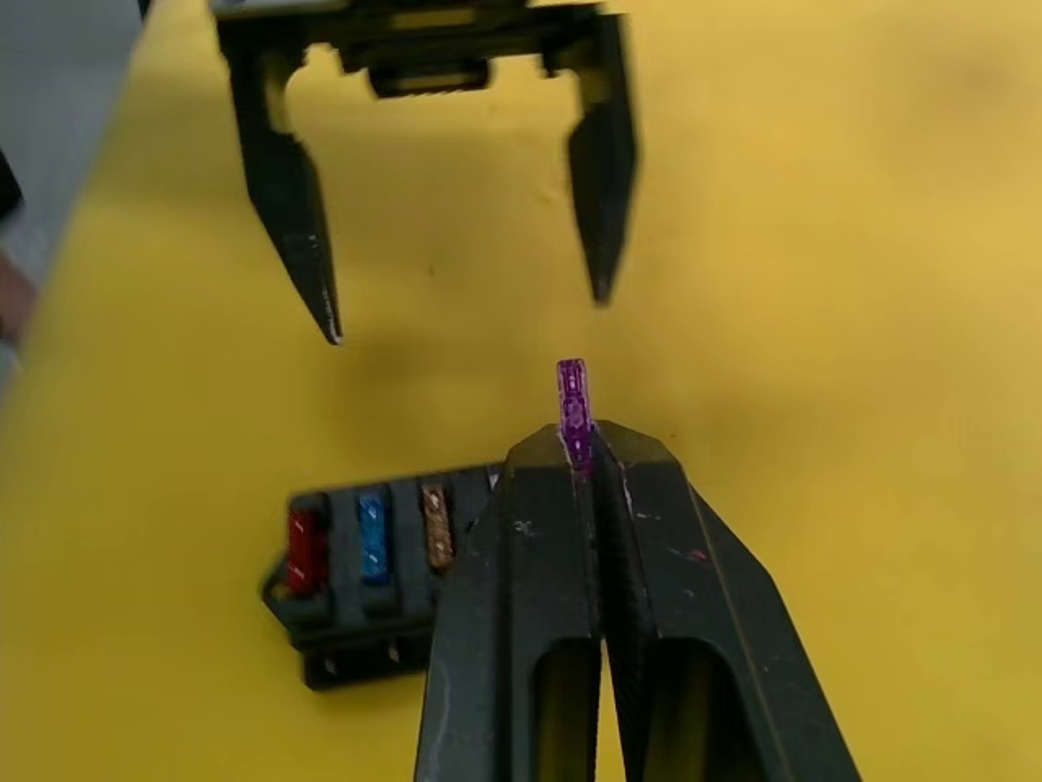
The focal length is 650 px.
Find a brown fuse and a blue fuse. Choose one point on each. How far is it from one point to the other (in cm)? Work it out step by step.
Brown fuse: at (435, 509), depth: about 15.0 cm
Blue fuse: at (370, 504), depth: about 15.1 cm
Difference across the image: about 1.5 cm
Depth difference = 15.1 - 15.0 = 0.1 cm
Distance = sqrt(difference across the image^2 + depth difference^2) = sqrt(1.5^2 + 0.1^2) = 1.5 cm
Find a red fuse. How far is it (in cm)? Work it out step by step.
Position in the image: (310, 544)
Edges: (307, 510), (307, 593)
Span in the image = 593 - 510 = 83 px
Real span: about 1.9 cm
Distance from the camera = focal length * real span / span in the image = 650 * 1.9 / 83 = 14.9 cm
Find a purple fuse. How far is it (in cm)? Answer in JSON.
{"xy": [577, 422], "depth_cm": 9.5}
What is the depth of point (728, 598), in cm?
6.3
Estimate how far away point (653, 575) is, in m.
0.064
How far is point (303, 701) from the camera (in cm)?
15.8
